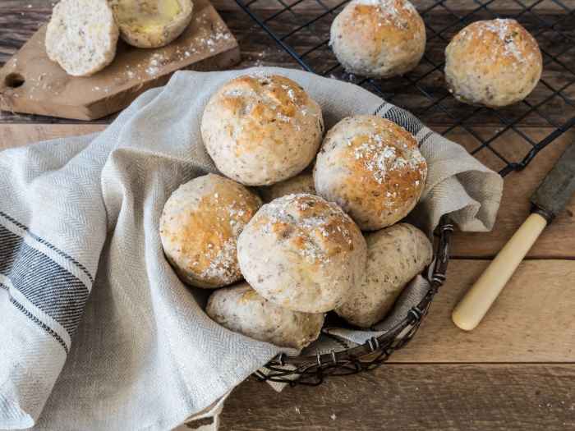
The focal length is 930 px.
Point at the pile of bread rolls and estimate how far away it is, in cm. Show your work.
Pixel: (295, 213)
Endpoints: (201, 120), (391, 307)
Apparent span = sqrt((391 - 201)^2 + (307 - 120)^2) = 267 px
Physical span ≈ 16.6 cm
Distance from the camera = focal length * physical span / apparent span = 930 * 16.6 / 267 = 57.8 cm
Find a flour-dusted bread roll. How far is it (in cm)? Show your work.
Pixel: (301, 253)
Endpoints: (241, 235), (362, 271)
Apparent span = sqrt((362 - 241)^2 + (271 - 235)^2) = 126 px
Physical span ≈ 7.4 cm
Distance from the camera = focal length * physical span / apparent span = 930 * 7.4 / 126 = 54.6 cm
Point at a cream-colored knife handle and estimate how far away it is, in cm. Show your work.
Pixel: (497, 274)
Endpoints: (458, 326), (540, 215)
Apparent span = sqrt((540 - 458)^2 + (326 - 215)^2) = 138 px
Physical span ≈ 9.6 cm
Distance from the camera = focal length * physical span / apparent span = 930 * 9.6 / 138 = 64.7 cm
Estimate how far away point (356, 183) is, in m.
0.577
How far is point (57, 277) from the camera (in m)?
0.587
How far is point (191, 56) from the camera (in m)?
0.775
